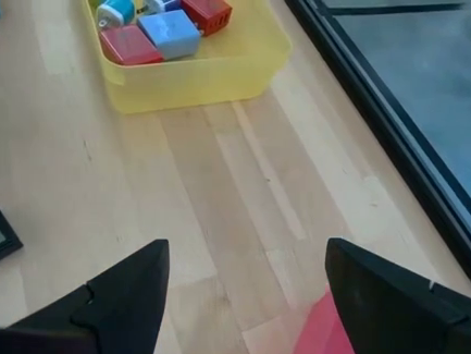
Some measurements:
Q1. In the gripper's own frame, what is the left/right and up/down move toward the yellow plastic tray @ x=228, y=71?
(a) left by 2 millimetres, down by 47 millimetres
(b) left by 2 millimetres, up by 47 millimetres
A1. (b)

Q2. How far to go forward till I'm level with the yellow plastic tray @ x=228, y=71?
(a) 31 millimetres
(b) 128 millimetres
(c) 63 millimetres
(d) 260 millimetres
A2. (d)

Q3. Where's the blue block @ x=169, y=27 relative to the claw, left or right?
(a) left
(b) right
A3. (a)

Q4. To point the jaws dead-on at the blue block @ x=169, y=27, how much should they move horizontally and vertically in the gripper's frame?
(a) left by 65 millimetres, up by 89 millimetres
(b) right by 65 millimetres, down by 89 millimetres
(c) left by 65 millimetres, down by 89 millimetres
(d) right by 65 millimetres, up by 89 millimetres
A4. (a)

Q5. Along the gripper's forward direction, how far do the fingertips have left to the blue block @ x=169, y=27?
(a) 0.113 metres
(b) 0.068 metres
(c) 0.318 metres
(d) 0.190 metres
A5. (c)

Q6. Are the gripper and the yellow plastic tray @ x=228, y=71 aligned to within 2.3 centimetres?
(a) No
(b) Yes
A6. (a)

